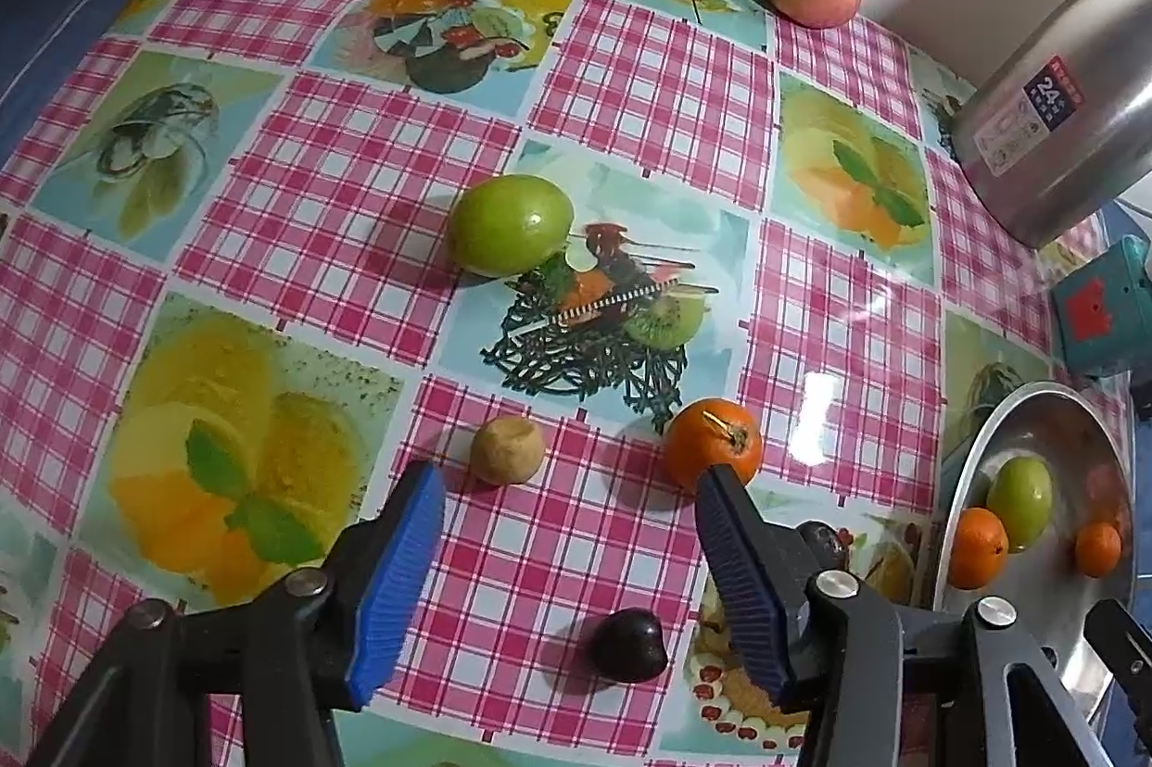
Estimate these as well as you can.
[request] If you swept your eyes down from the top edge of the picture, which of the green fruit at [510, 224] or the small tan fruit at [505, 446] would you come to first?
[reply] the green fruit
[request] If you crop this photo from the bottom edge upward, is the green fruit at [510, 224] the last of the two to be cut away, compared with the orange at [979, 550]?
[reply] yes
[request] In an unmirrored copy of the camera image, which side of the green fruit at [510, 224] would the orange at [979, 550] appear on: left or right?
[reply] right
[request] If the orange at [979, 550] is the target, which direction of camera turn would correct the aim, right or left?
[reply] right
